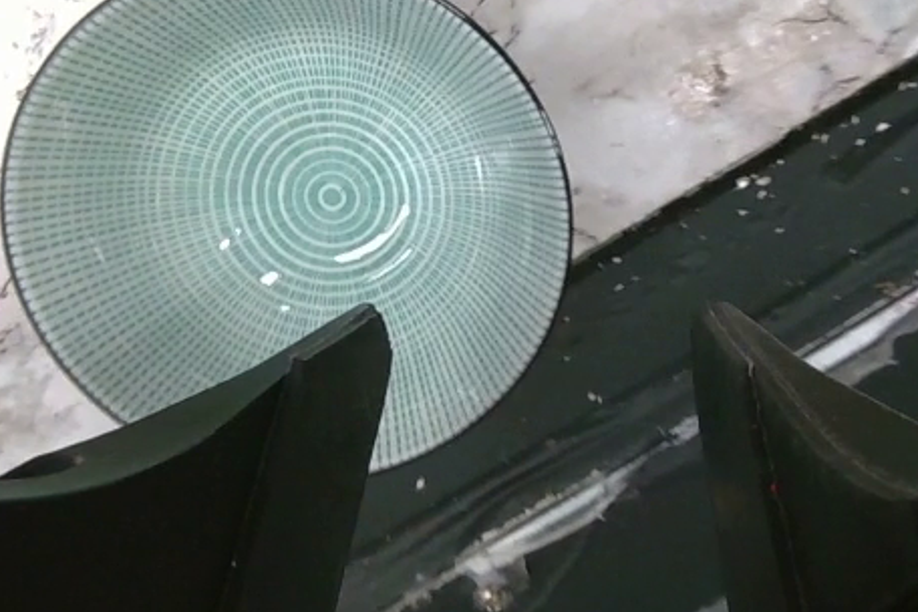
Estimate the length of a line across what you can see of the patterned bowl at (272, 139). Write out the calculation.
Real size: about 11.0 cm
Opposite edges: (9, 146), (568, 253)
Size in the image = sqrt((568 - 9)^2 + (253 - 146)^2) = 569 px
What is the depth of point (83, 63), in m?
0.151
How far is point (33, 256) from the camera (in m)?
0.156
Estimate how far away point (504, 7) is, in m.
0.212
